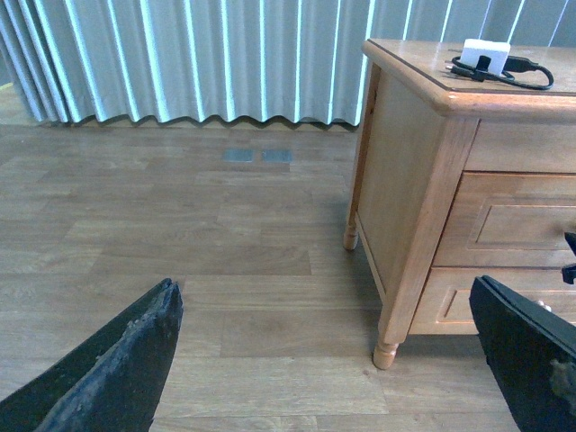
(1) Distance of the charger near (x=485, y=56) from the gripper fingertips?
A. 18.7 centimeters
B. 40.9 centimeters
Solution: B
